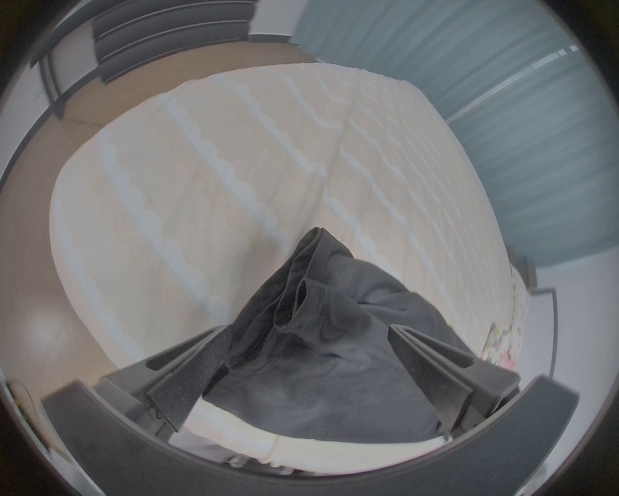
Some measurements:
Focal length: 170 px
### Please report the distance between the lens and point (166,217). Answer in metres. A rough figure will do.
0.11 metres

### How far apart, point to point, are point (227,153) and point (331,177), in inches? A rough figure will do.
4 inches

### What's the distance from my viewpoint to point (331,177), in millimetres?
182 millimetres

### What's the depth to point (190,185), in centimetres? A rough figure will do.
12 centimetres

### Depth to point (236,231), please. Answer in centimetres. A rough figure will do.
13 centimetres

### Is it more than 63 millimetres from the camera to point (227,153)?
yes

